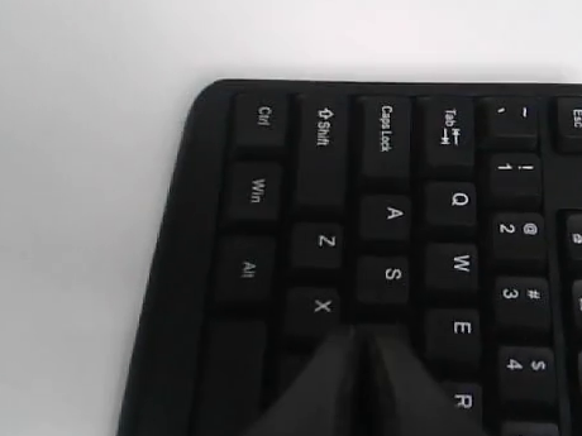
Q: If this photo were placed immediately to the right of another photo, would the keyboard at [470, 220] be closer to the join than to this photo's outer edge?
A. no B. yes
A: A.
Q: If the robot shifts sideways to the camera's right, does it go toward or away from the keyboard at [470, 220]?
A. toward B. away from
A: A.
